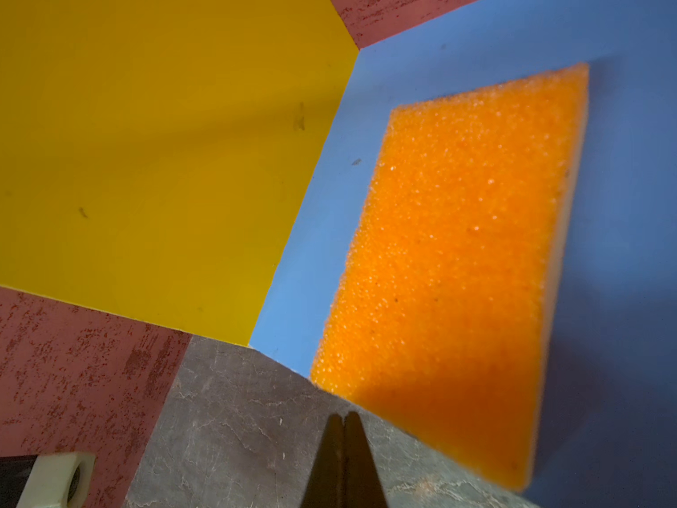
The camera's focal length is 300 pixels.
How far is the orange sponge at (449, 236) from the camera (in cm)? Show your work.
True size ≈ 11.4 cm
Edge pixels: (419, 437), (472, 91)
Size in the image = √((472 − 419)² + (437 − 91)²) = 350 px
Depth = focal length × true size ÷ size in the image = 300 × 11.4 ÷ 350 = 9.8 cm
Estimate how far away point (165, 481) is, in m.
0.38
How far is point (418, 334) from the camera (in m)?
0.09
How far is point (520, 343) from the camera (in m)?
0.08
